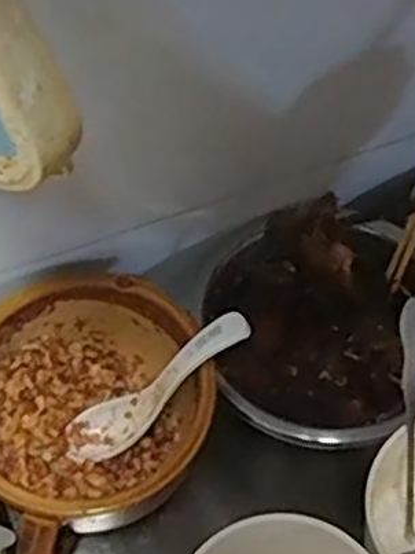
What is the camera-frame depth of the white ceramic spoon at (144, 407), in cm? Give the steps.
Edges: (70, 455), (251, 330)
Actual size parallel to the image plane ≈ 13.5 cm
Apparent size = √((251 - 70)² + (455 - 330)²) = 220 px
Focal length ≈ 840 px
Distance from the camera = focal length × actual size / apparent size = 840 × 13.5 / 220 = 51.5 cm
